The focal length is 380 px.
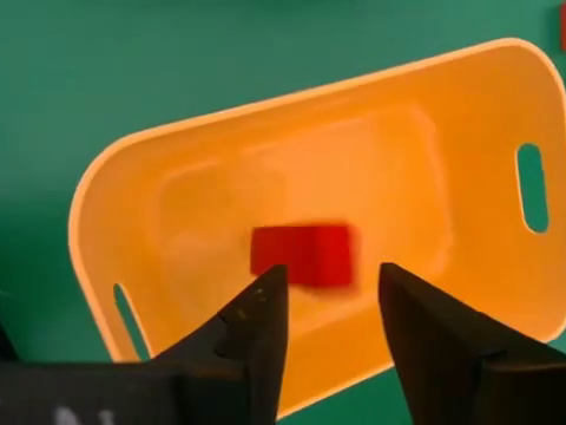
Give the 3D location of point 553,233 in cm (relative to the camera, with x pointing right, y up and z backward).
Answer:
(13.0, -1.0, -17.8)

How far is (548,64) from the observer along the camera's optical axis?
0.149 m

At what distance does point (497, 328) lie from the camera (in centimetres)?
6.5

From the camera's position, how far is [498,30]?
9.30 inches

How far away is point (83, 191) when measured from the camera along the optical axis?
0.374 ft

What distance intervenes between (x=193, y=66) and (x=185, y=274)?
0.337ft

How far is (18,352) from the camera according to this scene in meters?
0.186

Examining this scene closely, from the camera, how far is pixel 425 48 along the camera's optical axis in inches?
8.78

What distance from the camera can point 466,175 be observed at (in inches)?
8.47

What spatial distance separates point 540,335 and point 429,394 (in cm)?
14.7

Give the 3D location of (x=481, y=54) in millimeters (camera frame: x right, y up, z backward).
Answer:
(79, 62, -148)

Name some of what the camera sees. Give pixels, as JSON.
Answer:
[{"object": "red block", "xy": [302, 255]}]

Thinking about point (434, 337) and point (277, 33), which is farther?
point (277, 33)

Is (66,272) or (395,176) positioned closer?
(66,272)

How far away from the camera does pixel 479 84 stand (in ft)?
0.583

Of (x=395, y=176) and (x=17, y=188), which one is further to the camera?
(x=395, y=176)

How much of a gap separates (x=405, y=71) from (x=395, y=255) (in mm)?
123

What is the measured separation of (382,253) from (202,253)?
4.18 inches
